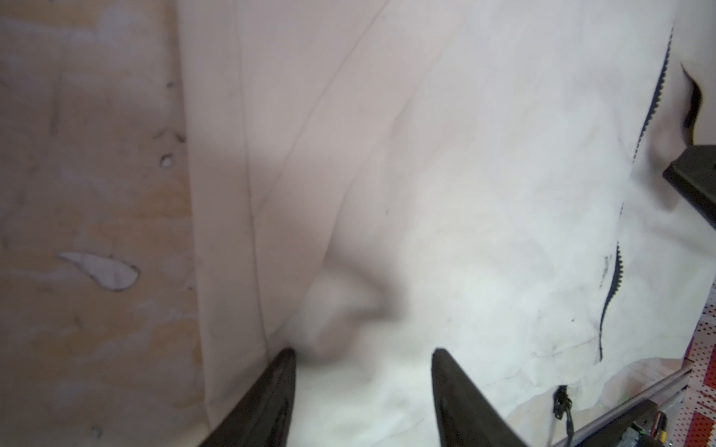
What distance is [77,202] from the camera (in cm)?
6.3

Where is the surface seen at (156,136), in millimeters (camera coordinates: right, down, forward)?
(-55, -21, 68)

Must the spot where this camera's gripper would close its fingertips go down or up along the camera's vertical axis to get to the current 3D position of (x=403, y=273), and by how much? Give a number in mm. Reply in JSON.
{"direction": "up", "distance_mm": 30}

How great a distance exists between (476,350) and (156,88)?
0.532ft

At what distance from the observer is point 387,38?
8.3 centimetres

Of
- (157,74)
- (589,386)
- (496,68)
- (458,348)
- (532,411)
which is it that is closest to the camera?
(157,74)

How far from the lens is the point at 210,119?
72 millimetres

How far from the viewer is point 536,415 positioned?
19.4cm

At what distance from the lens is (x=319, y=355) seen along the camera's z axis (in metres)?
0.097

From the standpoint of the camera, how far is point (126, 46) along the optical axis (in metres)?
0.062

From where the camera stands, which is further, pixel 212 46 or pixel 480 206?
pixel 480 206

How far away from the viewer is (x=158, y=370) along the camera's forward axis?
0.254 feet

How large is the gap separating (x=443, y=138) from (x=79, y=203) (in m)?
0.112

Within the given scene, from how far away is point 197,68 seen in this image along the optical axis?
2.66 inches

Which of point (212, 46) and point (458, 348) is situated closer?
point (212, 46)

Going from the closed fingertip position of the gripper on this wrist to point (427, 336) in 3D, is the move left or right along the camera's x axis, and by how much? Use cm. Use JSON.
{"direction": "right", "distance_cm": 3.0}

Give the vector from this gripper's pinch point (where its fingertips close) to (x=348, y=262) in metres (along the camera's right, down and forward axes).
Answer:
(-0.005, -0.036, -0.001)

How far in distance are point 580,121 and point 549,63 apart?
0.126 ft

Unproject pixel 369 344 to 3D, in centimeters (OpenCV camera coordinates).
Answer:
(0.3, 4.9, 10.5)

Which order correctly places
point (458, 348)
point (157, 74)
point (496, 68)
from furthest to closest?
point (458, 348) > point (496, 68) > point (157, 74)

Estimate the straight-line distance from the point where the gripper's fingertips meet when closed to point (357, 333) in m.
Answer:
0.010

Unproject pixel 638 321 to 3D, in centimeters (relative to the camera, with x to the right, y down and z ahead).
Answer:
(25.9, 8.9, 23.5)

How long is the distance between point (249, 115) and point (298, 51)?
0.075 feet

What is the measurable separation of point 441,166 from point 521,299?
0.298ft

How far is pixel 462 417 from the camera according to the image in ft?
0.225

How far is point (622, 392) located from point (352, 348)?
1.193 ft

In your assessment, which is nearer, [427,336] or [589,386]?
[427,336]
